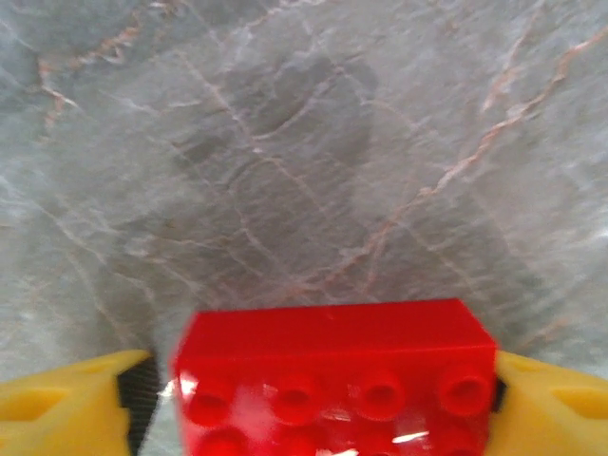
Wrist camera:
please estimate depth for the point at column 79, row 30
0.071 metres
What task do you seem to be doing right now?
I seem to be gripping a red toy brick to pick it up or move it.
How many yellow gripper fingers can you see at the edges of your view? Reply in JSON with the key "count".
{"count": 2}
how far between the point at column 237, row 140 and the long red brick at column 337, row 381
0.053 metres
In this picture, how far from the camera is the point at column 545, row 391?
0.068 metres
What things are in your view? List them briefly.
Red toy brick, yellow gripper fingers, grey veined stone-look surface
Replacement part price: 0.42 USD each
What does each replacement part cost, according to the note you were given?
Each replacement part costs 0.42 USD.
